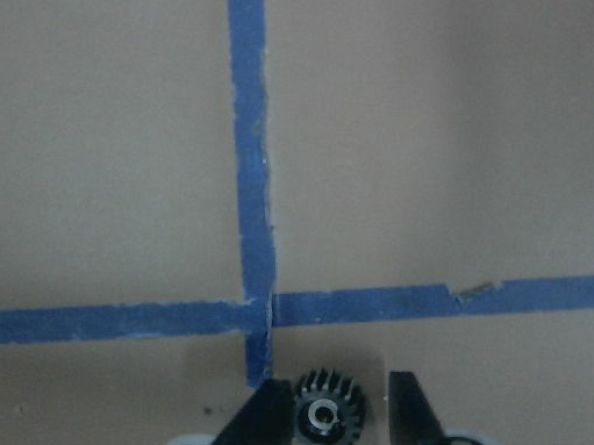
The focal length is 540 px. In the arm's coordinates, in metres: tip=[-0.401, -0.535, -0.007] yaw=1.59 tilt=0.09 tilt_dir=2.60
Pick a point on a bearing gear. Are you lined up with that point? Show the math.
Bearing gear: at (329, 403)
Going straight down, the gripper lands at: (334, 404)
Offset right in the picture ≈ -0.003 m
Offset up in the picture ≈ 0.004 m
Picture right, in the arm's axes = (cos(yaw), sin(yaw)) = (cos(1.59), sin(1.59)) = (-0.019, 1.000)
Picture up, in the arm's axes = (-sin(yaw), cos(yaw)) = (-1.000, -0.019)
Move = offset right · picture right + offset up · picture up = -0.003 · (-0.019, 1.000) + 0.004 · (-1.000, -0.019) = (-0.004, -0.003) m
Goal = tip + move = (-0.401, -0.535) + (-0.004, -0.003) = (-0.405, -0.538) m
Distance to move = √((-0.004)² + (-0.003)²) = 0.005 m
Lined up (within 0.02 m)? 0.005 < 0.02, so yes
